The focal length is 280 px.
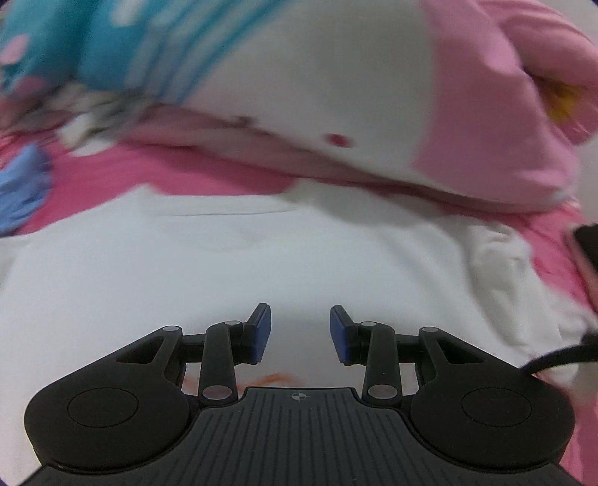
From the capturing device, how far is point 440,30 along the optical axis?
0.112 meters

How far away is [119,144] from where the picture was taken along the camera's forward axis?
300 millimetres

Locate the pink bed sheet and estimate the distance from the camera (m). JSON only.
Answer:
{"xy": [112, 175], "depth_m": 0.264}

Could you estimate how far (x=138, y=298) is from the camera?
7.52 inches

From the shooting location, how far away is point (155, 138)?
0.288 m

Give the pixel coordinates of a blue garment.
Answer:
(19, 187)

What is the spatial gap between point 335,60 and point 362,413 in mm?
186

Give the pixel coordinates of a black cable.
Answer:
(561,359)

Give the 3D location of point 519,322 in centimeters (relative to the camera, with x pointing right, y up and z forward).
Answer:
(23.2, -8.3, 22.0)

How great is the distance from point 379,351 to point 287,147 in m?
0.237

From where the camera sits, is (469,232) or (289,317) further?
(469,232)

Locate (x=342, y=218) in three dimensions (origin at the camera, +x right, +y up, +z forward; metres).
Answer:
(0.039, 0.027, 0.268)

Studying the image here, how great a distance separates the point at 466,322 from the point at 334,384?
137 millimetres

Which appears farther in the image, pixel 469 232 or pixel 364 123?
pixel 469 232

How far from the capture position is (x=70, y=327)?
162 mm

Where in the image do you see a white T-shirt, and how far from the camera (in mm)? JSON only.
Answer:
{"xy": [262, 261], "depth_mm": 229}

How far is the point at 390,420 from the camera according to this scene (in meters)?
0.052

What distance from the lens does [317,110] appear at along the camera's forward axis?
0.193 metres

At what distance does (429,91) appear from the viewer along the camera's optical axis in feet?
0.488

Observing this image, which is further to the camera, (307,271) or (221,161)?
(221,161)

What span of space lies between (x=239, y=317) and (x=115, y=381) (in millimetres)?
142
